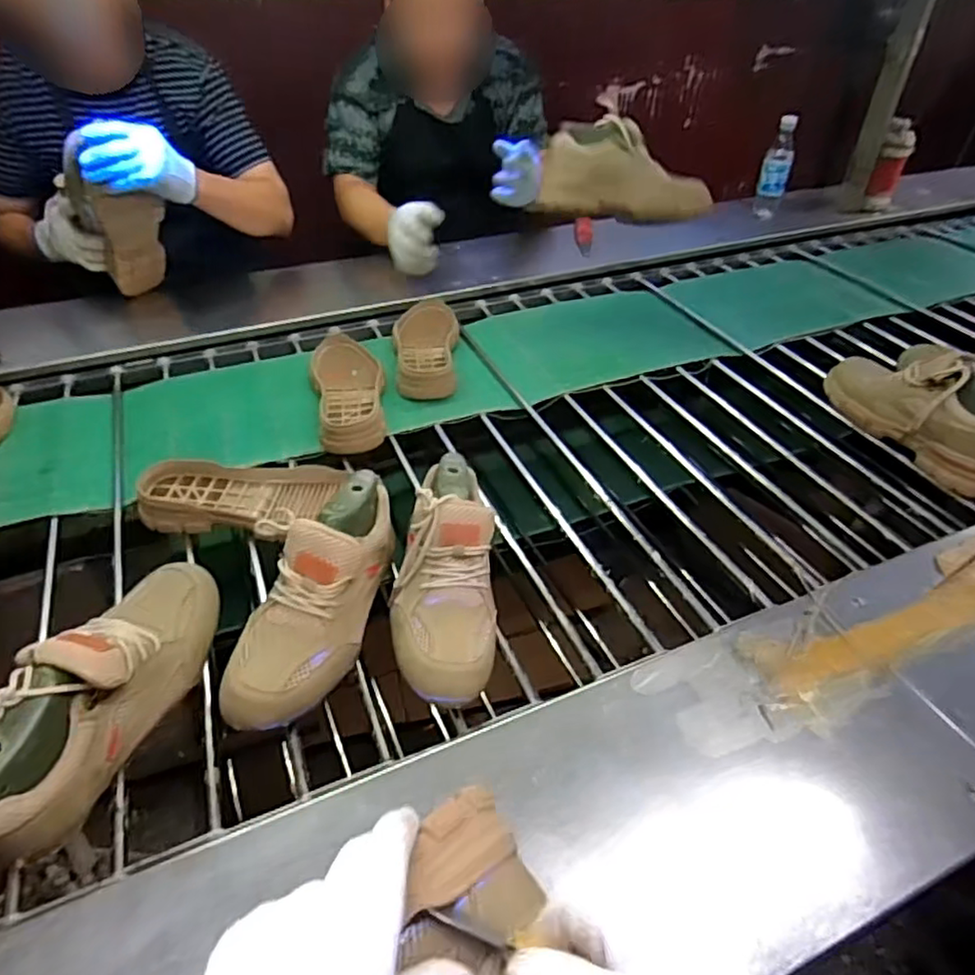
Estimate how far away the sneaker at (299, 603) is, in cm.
61.7
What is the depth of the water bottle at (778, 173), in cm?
148.7
